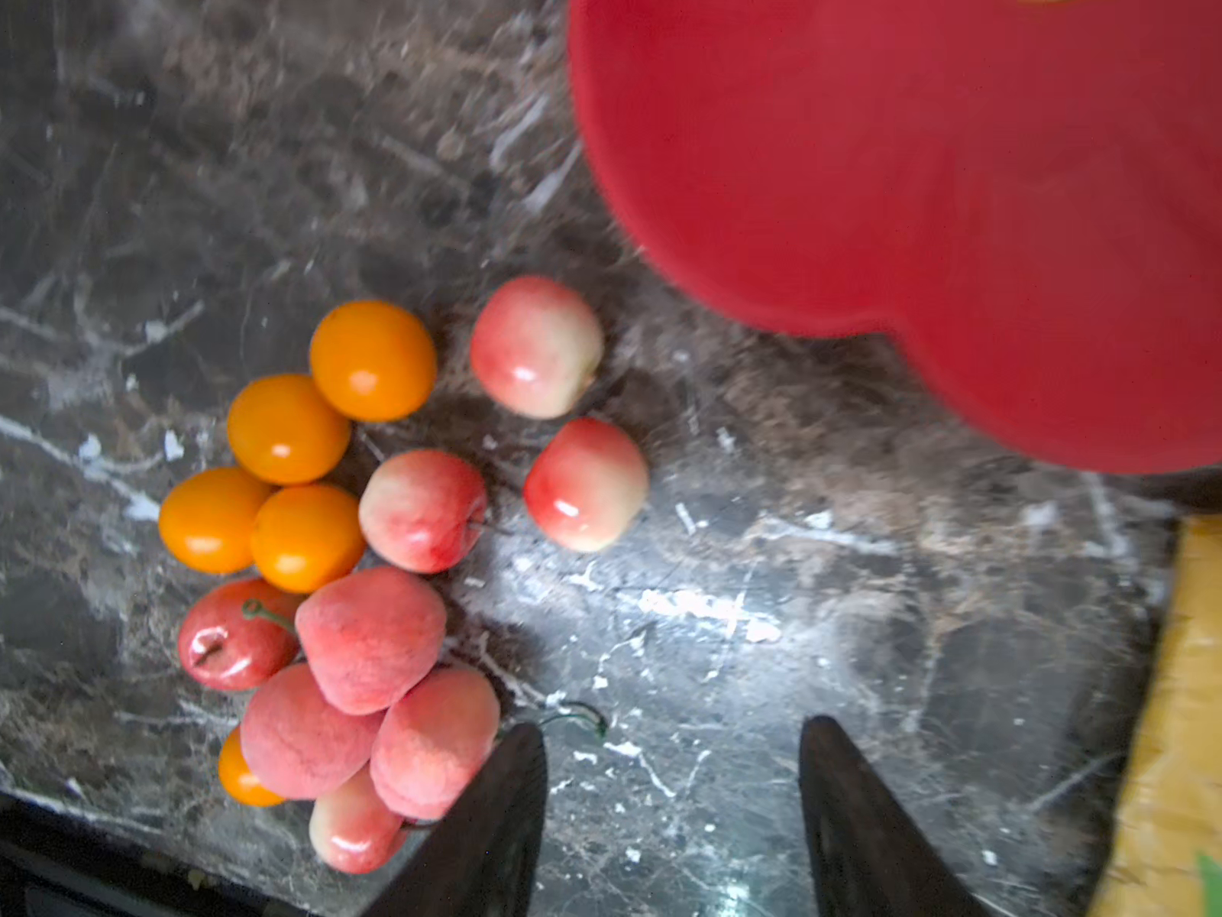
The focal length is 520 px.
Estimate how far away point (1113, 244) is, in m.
0.12
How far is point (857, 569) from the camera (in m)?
0.16
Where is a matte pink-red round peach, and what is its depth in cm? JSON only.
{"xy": [372, 622], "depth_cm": 15.1}
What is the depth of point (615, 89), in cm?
10.1
